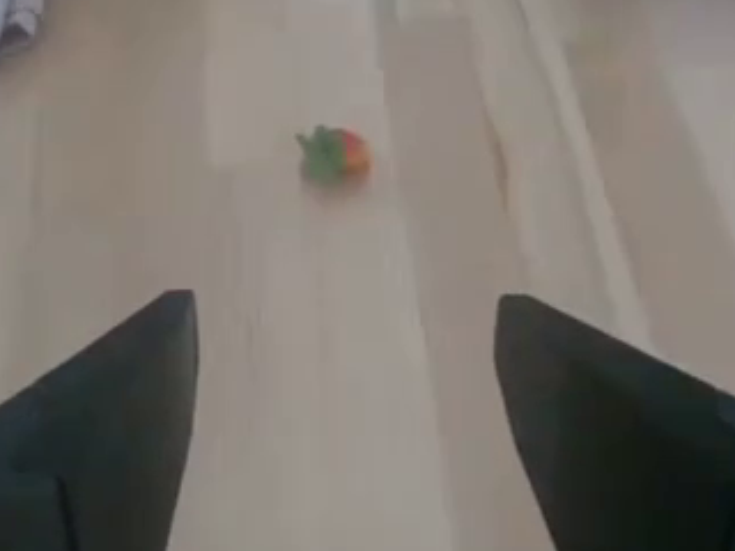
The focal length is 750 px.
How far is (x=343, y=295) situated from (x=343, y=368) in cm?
3.4

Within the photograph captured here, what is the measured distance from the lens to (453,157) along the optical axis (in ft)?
1.217

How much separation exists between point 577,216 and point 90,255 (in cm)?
22.9

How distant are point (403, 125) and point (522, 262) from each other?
0.301ft

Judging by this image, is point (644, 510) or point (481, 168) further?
point (481, 168)

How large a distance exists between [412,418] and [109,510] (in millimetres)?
256

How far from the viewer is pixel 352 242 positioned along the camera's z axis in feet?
1.154

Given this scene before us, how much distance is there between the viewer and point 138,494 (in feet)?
0.258

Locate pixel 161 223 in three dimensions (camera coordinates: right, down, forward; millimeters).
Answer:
(-100, -25, 355)

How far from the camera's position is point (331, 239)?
0.352 meters

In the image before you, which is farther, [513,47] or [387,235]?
[513,47]

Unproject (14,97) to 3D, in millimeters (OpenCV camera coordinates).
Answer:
(-194, -98, 386)

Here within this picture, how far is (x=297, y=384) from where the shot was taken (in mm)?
324

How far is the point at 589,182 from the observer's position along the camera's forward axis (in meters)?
0.365

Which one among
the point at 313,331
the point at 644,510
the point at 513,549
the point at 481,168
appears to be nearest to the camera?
the point at 644,510

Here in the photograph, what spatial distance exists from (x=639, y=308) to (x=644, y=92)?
11.7cm

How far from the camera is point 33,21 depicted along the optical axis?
1.286 ft

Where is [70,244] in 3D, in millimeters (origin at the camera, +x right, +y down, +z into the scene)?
(-145, -15, 349)

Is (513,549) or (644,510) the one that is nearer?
(644,510)

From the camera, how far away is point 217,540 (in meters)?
0.297

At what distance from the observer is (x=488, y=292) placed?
13.46 inches

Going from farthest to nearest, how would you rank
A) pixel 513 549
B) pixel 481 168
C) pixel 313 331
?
pixel 481 168 > pixel 313 331 > pixel 513 549

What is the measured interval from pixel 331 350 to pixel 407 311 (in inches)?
1.49
